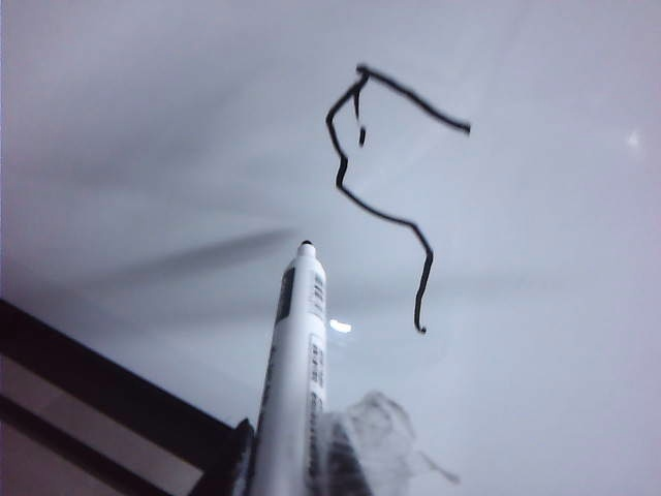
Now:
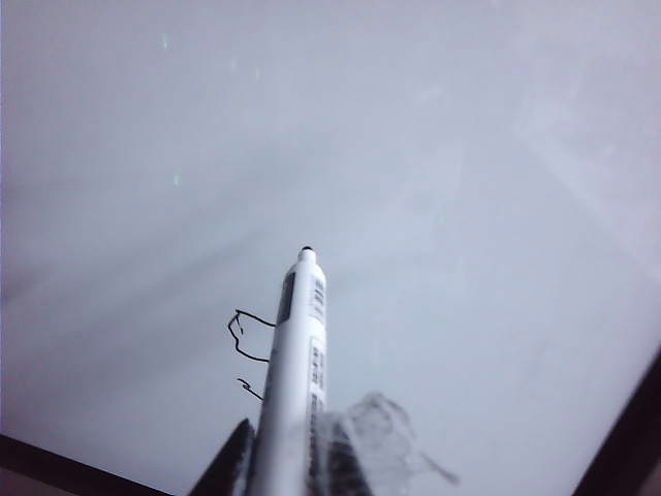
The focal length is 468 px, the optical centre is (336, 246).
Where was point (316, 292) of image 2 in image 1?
moved
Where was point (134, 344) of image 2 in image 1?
[96, 140]
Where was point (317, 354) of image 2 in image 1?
moved
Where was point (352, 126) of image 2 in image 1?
out of view
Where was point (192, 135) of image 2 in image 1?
out of view
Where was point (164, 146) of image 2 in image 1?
out of view
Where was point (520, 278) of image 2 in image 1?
out of view
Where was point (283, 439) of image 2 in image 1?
moved
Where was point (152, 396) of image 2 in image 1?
[142, 251]
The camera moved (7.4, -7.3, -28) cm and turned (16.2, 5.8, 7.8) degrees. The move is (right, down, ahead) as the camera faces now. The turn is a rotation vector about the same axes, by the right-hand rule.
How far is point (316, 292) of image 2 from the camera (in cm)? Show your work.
In image 1: it moved, so can't triangulate
Depth ≈ 14.5 cm
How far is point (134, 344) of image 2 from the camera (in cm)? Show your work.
In image 1: (96, 140)
Lens distortion: small
Corrected for the turn = (96, 140) rotated by (-16.2, -5.8, -7.8) degrees = (33, 310)
Parallax in x = 33 − 134 = -101 px
Pixels from centre = 33 − 336 = -303 px
Depth = (focal length × move right − pixels from centre × move ahead) / parallax = (468 × 7.4 − (-303) × (-28)) / (-101) = (3463.2 − 8484) / (-101) = -5020.8 / (-101) = 49.7 cm
